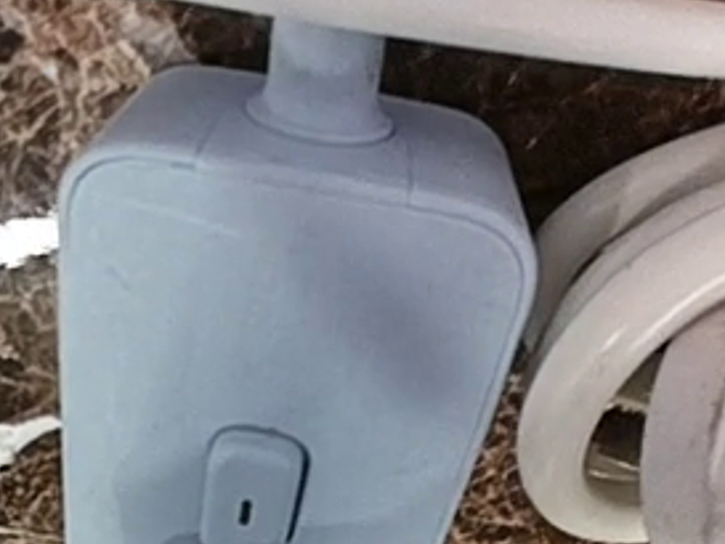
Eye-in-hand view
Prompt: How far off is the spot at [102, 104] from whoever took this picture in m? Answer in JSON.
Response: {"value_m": 0.102}

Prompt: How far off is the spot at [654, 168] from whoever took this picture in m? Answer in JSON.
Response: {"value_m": 0.095}

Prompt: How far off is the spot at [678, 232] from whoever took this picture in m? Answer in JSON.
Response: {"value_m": 0.075}

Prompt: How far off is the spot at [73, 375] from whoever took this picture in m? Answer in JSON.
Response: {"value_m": 0.088}

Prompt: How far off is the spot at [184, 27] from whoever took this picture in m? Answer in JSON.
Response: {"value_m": 0.096}

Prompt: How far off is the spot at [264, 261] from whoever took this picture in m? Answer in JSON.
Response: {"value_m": 0.080}

